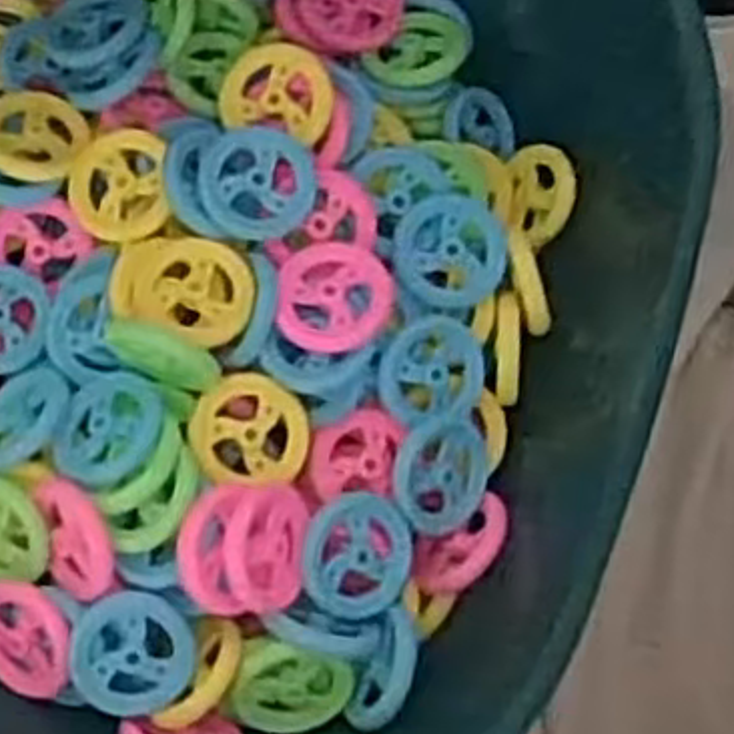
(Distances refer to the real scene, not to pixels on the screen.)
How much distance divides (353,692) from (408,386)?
0.249ft

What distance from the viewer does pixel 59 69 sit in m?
0.349

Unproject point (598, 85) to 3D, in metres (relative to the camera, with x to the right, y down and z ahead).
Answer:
(0.068, -0.083, 0.388)

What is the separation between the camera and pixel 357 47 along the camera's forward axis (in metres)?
0.368

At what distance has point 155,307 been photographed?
1.058ft

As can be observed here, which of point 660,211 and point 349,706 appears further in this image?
point 660,211

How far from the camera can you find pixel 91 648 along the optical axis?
31.2cm

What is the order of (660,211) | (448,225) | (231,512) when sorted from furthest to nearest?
1. (660,211)
2. (448,225)
3. (231,512)

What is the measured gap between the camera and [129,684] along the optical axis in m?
0.314

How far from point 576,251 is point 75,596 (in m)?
0.163

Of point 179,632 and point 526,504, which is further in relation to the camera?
point 526,504

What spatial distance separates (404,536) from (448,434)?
2.8 centimetres

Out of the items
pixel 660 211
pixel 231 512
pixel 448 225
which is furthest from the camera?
pixel 660 211

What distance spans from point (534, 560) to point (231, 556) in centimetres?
7.9

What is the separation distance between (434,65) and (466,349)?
8.1 centimetres

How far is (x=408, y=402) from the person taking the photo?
13.30 inches

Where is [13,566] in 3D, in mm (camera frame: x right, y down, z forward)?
(-88, 49, 325)

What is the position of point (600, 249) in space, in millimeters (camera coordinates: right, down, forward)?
(65, -33, 372)

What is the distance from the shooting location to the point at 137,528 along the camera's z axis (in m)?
0.309

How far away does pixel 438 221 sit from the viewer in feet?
1.130

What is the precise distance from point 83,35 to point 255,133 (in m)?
0.060

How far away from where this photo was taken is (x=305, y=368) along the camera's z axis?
0.326 meters

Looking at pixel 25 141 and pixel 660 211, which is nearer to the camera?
pixel 25 141
